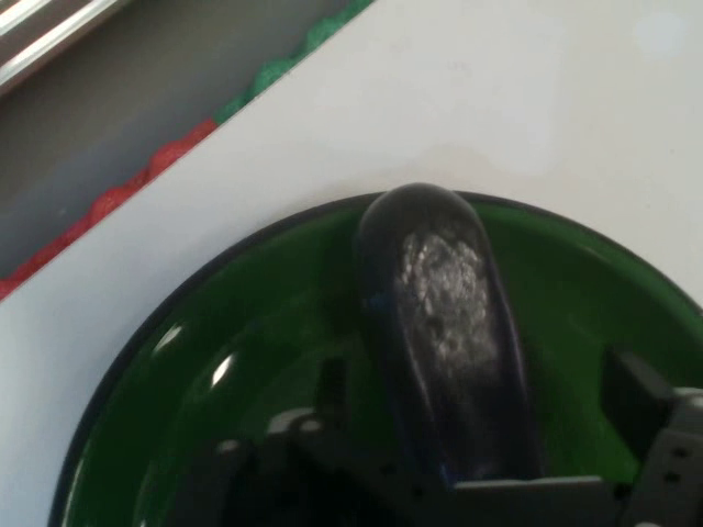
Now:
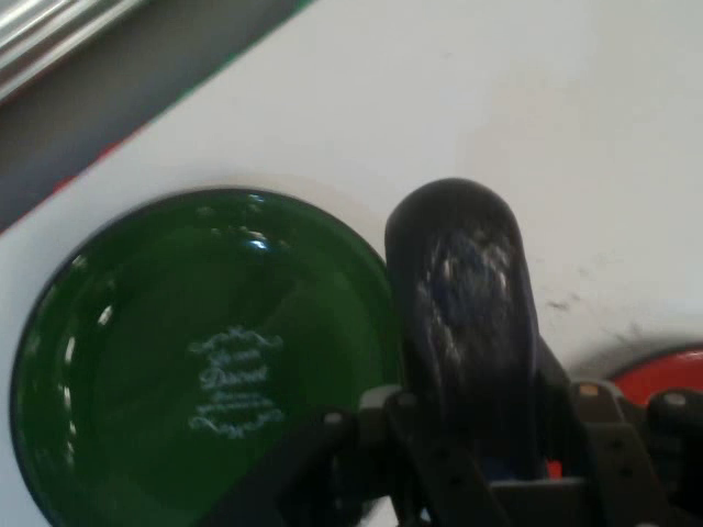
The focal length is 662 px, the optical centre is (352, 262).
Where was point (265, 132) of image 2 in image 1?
[457, 101]
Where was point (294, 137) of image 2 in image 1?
[506, 109]
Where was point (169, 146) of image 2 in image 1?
[305, 129]
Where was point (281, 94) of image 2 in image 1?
[480, 41]
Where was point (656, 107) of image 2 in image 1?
out of view
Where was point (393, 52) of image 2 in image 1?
out of view
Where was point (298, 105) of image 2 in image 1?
[508, 58]
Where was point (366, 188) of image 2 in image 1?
[633, 188]
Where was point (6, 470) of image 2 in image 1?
out of view
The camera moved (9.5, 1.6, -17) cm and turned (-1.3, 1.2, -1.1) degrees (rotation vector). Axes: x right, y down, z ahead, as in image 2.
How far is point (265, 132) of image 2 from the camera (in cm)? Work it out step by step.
Same point in image 1: (457, 101)
Lens distortion: small
Without the rotation = (457, 101) rotated by (1.3, -1.2, 1.1) degrees = (447, 87)
Shift in x = 447 - 265 = 182 px
Pixels from centre = 447 - 352 = 95 px
Depth = (focal length · move right - pixels from centre · move ahead) / shift = (662 · 9.5 - 95 · (-17)) / 182 = (6289 - (-1615)) / 182 = 7904 / 182 = 43.4 cm
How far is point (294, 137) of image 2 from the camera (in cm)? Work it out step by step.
Same point in image 1: (506, 109)
Lens distortion: small
Without the rotation = (506, 109) rotated by (1.3, -1.2, 1.1) degrees = (495, 97)
Shift in x = 495 - 294 = 201 px
Pixels from centre = 495 - 352 = 143 px
Depth = (focal length · move right - pixels from centre · move ahead) / shift = (662 · 9.5 - 143 · (-17)) / 201 = (6289 - (-2431)) / 201 = 8720 / 201 = 43.4 cm
